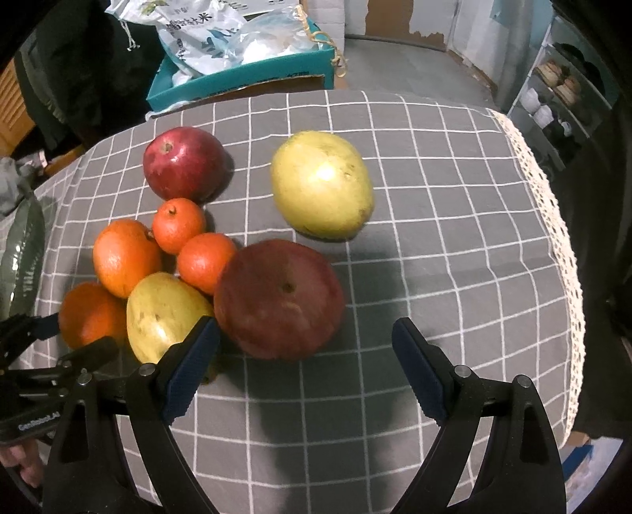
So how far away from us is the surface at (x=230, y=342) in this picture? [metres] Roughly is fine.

0.17 m

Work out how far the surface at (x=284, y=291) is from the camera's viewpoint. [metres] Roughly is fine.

0.12 m

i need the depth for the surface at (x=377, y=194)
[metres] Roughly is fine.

0.20 m

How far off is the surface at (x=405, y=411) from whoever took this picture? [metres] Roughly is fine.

0.14 m

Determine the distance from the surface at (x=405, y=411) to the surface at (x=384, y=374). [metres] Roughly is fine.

0.03 m

